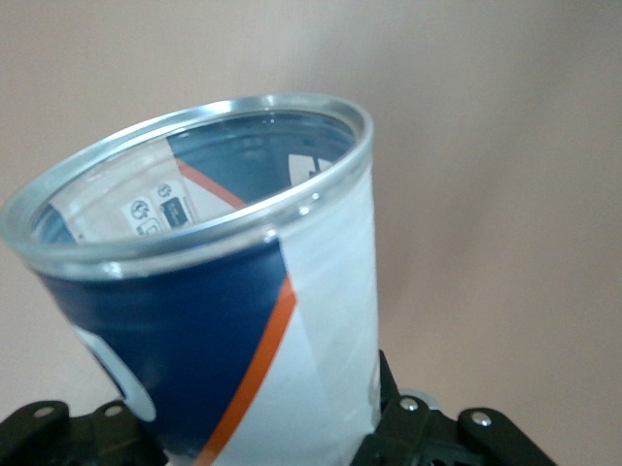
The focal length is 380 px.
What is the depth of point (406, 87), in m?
0.335
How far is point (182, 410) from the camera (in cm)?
8.6
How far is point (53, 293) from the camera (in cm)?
7.6
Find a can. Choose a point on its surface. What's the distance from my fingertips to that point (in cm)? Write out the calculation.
Where the fingertips would meet: at (290, 379), depth: about 16.4 cm
Can: at (199, 243), depth: about 6.9 cm
Ahead = object depth - fingertip depth = 6.9 - 16.4 = -9.5 cm
Right of the fingertips: about -1.1 cm
Down from the fingertips: about -6.1 cm
Total distance = sqrt(ahead^2 + right^2 + down^2) = sqrt((-9.5)^2 + (-1.1)^2 + (-6.1)^2) = 11.3 cm
